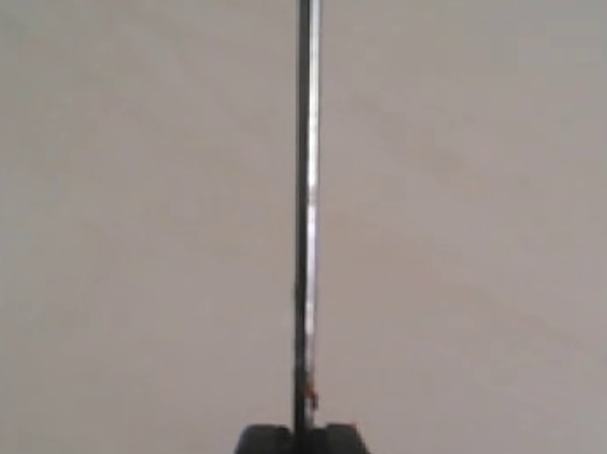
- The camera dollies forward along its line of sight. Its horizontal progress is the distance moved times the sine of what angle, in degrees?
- 9 deg
